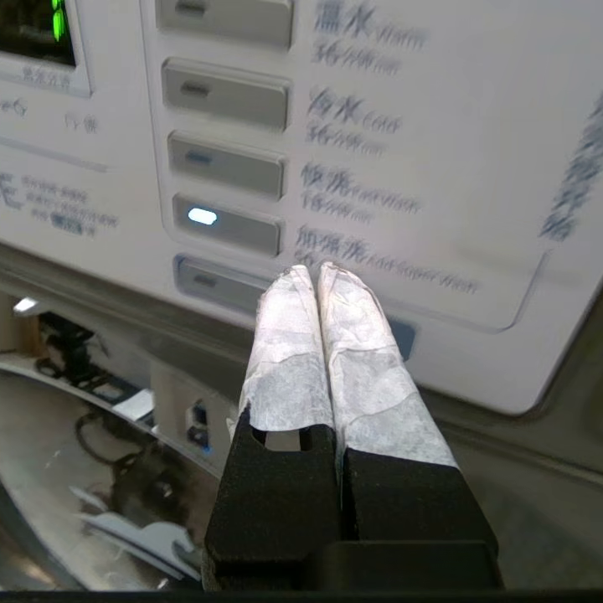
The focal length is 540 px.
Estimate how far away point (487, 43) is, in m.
0.108
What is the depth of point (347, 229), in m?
0.145
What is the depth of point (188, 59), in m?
0.135
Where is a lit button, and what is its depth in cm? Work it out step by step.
Location: (227, 221)
Edge pixels: (172, 210), (280, 241)
Apparent span = √((280 − 172)² + (241 − 210)²) = 112 px
True span ≈ 3.5 cm
Depth = focal length × true span ÷ apparent span = 540 × 3.5 ÷ 112 = 16.9 cm
